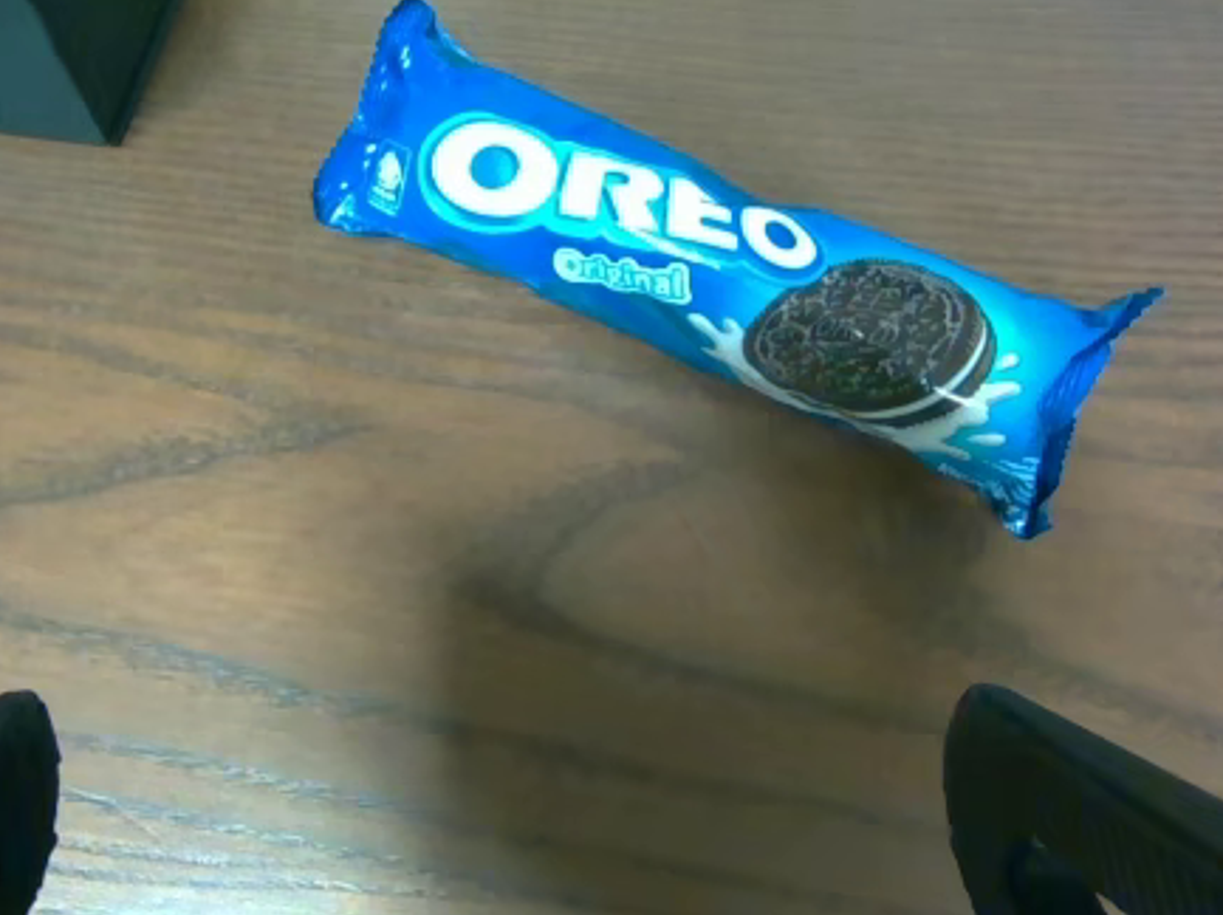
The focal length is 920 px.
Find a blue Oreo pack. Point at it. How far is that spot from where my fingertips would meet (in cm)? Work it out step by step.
Where the fingertips would meet: pixel (484, 762), depth ~ 9.5 cm
Blue Oreo pack: pixel (478, 170), depth ~ 20.6 cm
Forward = object depth - fingertip depth = 20.6 - 9.5 = 11.1 cm
Right of the fingertips ~ -0.1 cm
Down from the fingertips ~ -9.2 cm
Straight-line distance = sqrt(forward**2 + right**2 + down**2) = sqrt(11.1**2 + (-0.1)**2 + (-9.2)**2) = 14.4 cm
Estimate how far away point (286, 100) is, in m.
0.262
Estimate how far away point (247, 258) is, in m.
0.240
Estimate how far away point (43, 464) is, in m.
0.218
